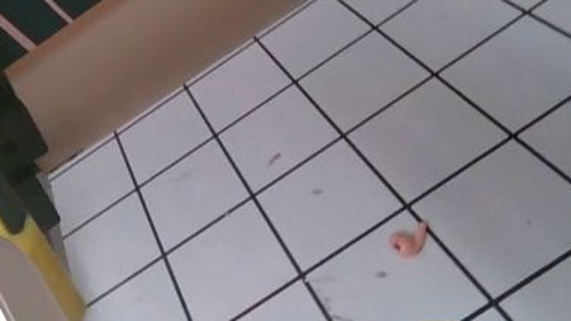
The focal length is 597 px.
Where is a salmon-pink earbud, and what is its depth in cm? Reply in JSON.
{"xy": [410, 241], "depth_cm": 44.6}
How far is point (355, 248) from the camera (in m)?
0.47
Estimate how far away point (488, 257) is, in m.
0.42
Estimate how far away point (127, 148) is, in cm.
68.4
